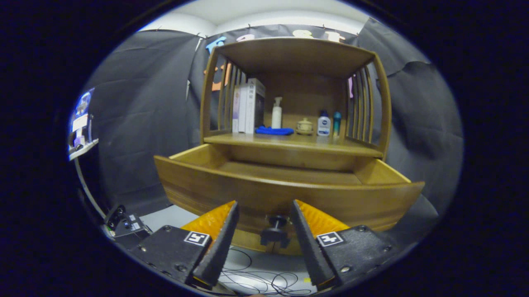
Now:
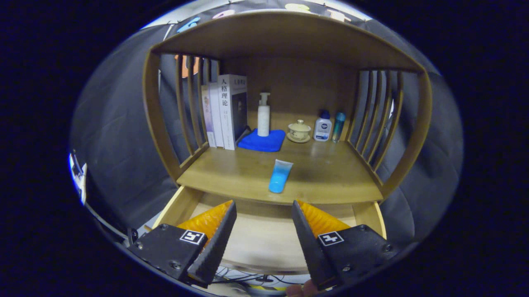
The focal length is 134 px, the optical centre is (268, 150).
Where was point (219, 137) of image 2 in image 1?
[242, 123]
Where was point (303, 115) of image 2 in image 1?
[307, 116]
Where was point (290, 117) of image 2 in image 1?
[297, 117]
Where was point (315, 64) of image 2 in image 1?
[314, 78]
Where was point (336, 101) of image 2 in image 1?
[332, 104]
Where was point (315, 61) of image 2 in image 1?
[314, 76]
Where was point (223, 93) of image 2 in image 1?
[250, 89]
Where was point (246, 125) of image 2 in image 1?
[263, 122]
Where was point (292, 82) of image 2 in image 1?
[298, 91]
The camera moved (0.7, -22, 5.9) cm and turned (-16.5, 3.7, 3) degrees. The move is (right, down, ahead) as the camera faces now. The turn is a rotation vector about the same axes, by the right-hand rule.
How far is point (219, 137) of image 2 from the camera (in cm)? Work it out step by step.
In image 1: (242, 123)
Lens distortion: too large to triangulate
Depth by eye ≈ 41.0 cm
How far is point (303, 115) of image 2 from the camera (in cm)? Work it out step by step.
In image 1: (307, 116)
Lens distortion: too large to triangulate
Depth by eye ≈ 48.9 cm
